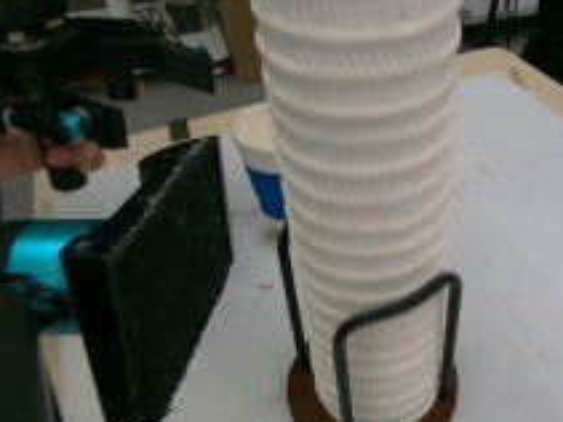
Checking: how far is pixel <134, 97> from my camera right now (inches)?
16.2

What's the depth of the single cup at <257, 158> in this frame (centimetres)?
44.2

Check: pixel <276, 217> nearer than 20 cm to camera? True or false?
False.

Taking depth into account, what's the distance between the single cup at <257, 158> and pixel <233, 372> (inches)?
6.0

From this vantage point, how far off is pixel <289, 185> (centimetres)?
24.9

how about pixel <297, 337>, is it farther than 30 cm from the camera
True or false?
True.

